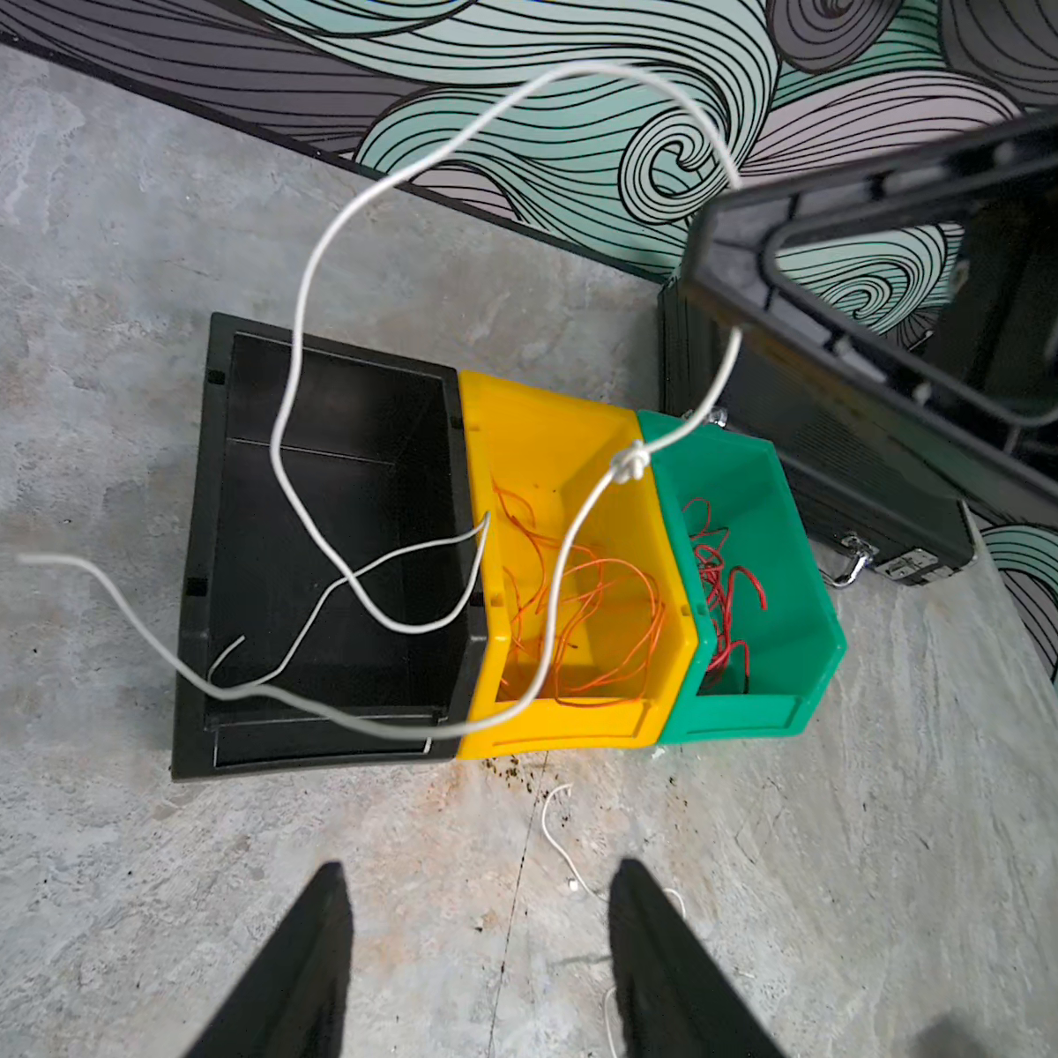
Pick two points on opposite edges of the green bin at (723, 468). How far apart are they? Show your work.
Real size ≈ 18.3 cm
Edge pixels: (745, 436), (753, 736)
Size in pixels = √((753 - 745)² + (736 - 436)²) = 300 px
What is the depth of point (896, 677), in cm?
49.9
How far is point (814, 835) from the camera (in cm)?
39.2
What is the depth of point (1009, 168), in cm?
9.6
